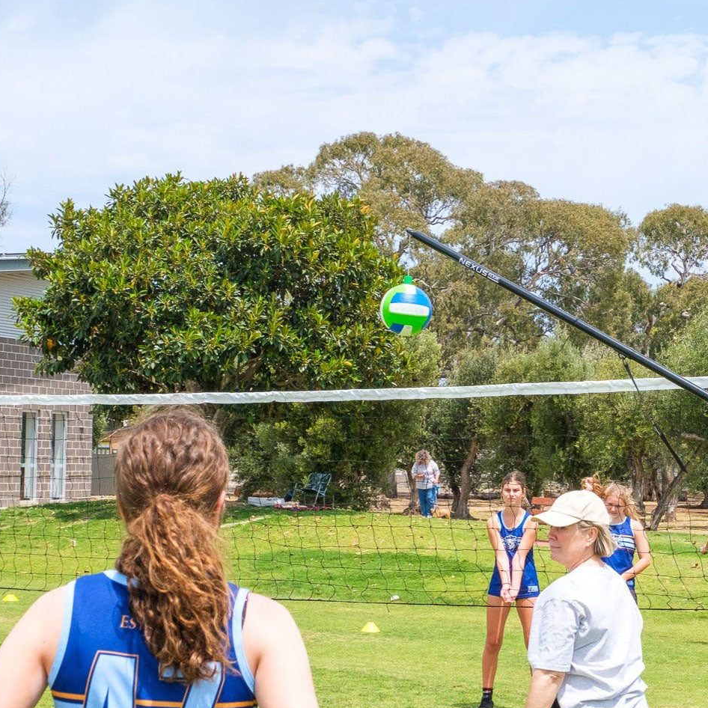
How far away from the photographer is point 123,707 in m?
2.10

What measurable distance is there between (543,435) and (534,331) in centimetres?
1726

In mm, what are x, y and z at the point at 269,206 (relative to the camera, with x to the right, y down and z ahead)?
(-1618, -2815, 22530)

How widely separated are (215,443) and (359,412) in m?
25.0

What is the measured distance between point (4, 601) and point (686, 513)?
2362 centimetres

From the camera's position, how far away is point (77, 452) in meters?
29.3

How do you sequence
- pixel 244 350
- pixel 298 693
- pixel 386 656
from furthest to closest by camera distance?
pixel 244 350
pixel 386 656
pixel 298 693

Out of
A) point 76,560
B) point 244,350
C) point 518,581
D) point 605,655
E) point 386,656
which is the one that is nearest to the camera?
point 605,655

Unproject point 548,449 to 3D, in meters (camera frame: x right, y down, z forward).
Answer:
(4.85, 2.37, 29.32)

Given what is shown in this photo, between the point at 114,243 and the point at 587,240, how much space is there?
28.1 meters

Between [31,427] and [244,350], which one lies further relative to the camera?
[31,427]

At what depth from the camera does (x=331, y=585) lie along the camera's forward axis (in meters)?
16.3

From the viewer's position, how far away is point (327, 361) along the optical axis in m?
21.2

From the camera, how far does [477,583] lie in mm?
16811

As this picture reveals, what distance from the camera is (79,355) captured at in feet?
74.5

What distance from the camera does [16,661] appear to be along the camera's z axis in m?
2.08

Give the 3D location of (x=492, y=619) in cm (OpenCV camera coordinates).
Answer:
(98, 187, 830)

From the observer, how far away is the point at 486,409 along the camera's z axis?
30.1m

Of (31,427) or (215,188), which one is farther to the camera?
(31,427)

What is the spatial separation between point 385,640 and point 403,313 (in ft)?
11.4

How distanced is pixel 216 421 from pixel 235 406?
1.59 feet

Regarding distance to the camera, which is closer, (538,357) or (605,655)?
(605,655)

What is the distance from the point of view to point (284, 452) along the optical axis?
3036 cm
